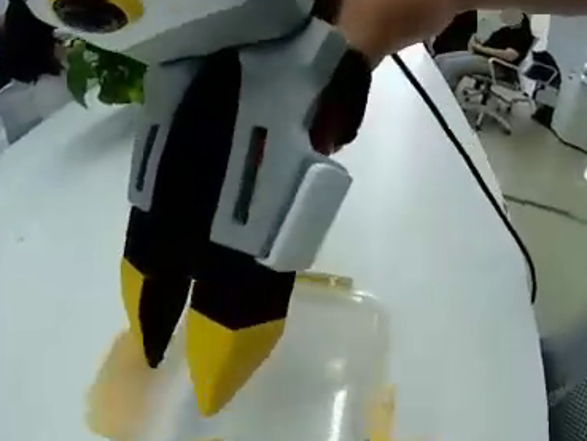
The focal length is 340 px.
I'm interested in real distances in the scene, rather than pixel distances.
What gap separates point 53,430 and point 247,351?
0.22 meters

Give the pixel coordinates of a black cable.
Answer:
[465, 155]

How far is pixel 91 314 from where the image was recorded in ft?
0.85

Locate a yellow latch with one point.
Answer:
[112,386]

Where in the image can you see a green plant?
(99, 72)

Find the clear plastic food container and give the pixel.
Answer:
(290, 425)

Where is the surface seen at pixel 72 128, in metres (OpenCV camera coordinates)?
(-0.555, -0.261, 0.704)

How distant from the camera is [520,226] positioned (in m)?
1.58

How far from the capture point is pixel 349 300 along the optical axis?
0.861 ft

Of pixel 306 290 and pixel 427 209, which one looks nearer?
pixel 306 290

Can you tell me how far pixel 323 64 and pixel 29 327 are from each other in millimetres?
349

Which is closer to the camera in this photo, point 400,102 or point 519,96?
point 400,102

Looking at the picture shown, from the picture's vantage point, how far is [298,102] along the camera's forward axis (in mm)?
84

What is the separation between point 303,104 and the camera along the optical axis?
83 millimetres

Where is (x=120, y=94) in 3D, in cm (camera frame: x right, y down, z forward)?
(-33.7, -26.1, 57.1)

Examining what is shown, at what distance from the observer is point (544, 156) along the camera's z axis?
7.505 ft

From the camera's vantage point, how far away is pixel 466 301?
0.26 m

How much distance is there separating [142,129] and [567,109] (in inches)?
145.79

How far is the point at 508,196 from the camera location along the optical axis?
1.79m

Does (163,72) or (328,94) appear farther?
(163,72)

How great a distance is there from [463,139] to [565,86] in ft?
10.56
